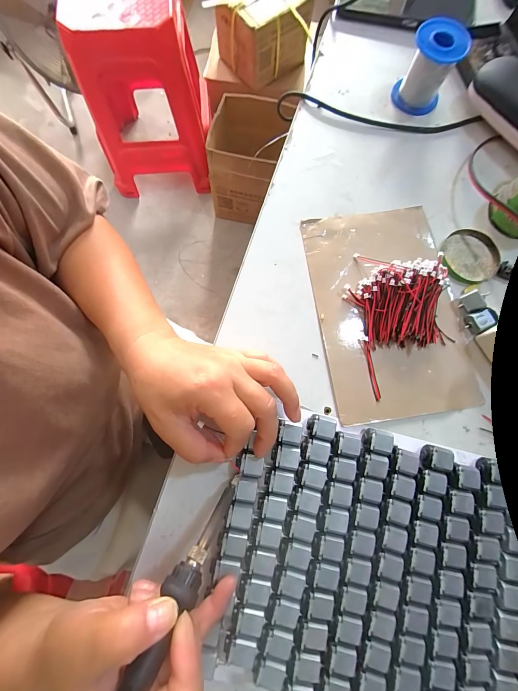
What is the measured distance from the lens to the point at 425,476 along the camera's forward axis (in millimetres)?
251

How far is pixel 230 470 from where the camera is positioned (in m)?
0.263

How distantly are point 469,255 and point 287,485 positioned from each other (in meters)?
0.293

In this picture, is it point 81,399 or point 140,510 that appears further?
point 140,510

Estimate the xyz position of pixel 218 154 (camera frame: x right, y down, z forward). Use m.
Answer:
(-0.120, -0.573, 0.910)

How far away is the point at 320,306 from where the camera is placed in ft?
0.971

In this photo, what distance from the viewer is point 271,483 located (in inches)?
9.72

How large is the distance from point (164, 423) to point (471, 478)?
9.88 inches

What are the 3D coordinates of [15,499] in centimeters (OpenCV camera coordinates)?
(-16.4, 10.4, 20.5)

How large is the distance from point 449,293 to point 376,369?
109 millimetres

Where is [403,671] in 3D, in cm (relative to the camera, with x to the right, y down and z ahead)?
(10.5, 23.7, 22.1)

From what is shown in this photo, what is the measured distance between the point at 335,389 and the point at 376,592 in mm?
157

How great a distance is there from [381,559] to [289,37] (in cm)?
140.0

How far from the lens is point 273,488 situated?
0.805ft

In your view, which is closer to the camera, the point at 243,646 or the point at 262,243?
the point at 243,646

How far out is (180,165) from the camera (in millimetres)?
1066

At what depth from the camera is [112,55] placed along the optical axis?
813 mm

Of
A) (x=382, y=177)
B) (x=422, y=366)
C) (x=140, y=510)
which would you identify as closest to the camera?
(x=422, y=366)

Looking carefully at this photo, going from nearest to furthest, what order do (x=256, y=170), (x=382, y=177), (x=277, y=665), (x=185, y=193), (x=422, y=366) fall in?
(x=277, y=665)
(x=422, y=366)
(x=382, y=177)
(x=256, y=170)
(x=185, y=193)

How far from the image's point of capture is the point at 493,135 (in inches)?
13.21

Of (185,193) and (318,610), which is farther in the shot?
(185,193)

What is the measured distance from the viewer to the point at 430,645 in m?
0.226

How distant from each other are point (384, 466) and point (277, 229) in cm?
24.6
